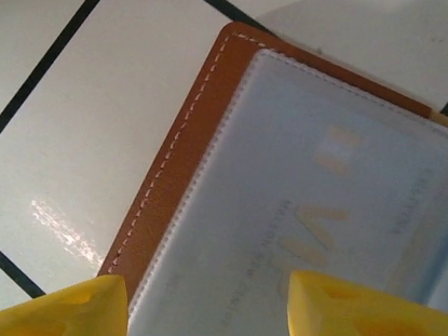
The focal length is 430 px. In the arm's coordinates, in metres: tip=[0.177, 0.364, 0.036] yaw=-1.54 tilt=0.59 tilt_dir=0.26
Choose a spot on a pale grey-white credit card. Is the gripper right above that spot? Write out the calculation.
Pale grey-white credit card: at (326, 223)
Spot straight below the gripper: (215, 279)
Offset right in the picture ≈ 0.028 m
Offset up in the picture ≈ 0.014 m
Picture right, in the arm's axes = (cos(yaw), sin(yaw)) = (cos(-1.54), sin(-1.54)) = (0.031, -1.000)
Picture up, in the arm's axes = (-sin(yaw), cos(yaw)) = (1.000, 0.031)
Move = offset right × picture right + offset up × picture up = 0.028 × (0.031, -1.000) + 0.014 × (1.000, 0.031) = (0.015, -0.028) m
New position = tip + move = (0.177, 0.364) + (0.015, -0.028) = (0.192, 0.336) m
Length of the move = √(0.015² + (-0.028)²) = 0.032 m
Lined up (within 0.02 m)? 0.032 ≥ 0.02, so no
